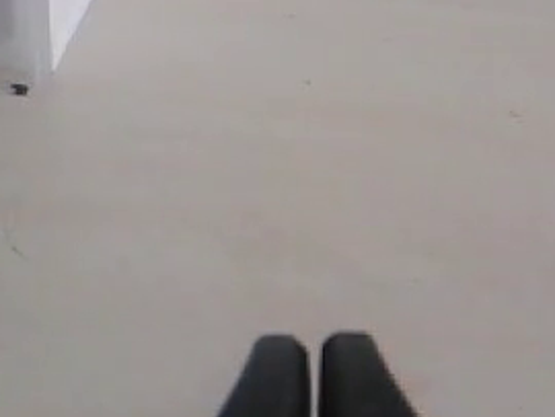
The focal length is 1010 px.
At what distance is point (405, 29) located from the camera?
0.550 metres

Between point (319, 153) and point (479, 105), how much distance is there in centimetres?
9.6

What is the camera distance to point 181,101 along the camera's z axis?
0.475 m

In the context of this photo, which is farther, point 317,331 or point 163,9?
point 163,9

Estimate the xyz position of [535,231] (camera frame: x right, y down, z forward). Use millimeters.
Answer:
(107, 9, 416)

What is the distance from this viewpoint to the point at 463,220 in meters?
0.418

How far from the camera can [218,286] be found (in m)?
0.377

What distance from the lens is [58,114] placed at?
0.460 m

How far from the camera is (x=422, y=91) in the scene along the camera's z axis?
19.66 inches

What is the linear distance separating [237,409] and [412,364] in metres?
0.263

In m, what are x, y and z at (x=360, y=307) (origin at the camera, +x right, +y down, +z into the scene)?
(0.031, 0.036, 0.373)

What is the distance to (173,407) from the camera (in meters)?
0.331

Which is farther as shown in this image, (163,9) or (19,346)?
(163,9)

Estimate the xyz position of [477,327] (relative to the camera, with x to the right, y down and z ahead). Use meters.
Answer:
(0.073, 0.043, 0.368)

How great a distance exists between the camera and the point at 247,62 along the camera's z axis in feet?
1.667

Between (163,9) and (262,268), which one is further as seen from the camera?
(163,9)

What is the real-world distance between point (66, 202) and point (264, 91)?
0.401 ft

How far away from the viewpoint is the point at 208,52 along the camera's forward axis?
515 mm

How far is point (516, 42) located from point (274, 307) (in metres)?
0.257

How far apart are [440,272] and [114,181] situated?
13.9cm

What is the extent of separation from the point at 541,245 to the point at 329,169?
95 millimetres
